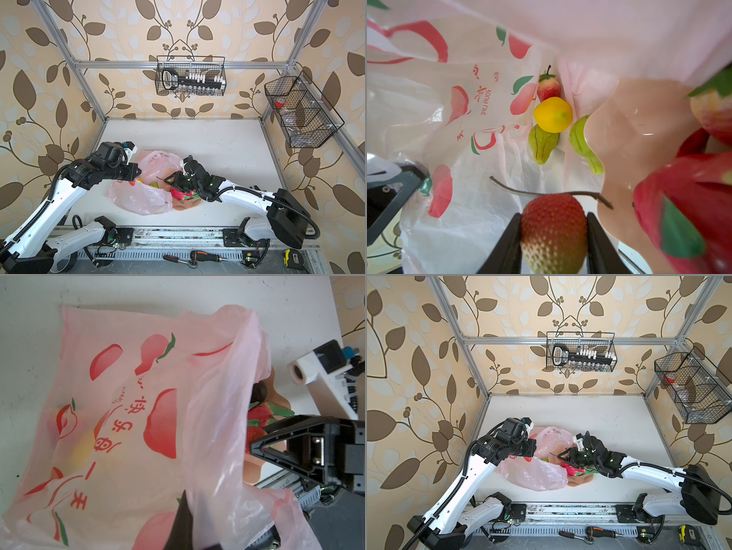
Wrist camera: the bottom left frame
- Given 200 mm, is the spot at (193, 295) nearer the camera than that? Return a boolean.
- False
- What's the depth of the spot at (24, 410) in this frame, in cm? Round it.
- Around 26 cm.
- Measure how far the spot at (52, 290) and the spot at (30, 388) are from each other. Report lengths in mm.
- Around 163 mm.
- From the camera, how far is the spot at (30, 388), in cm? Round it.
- Around 27 cm.
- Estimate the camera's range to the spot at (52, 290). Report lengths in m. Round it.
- Around 0.28 m.
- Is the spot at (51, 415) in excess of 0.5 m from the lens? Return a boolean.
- False
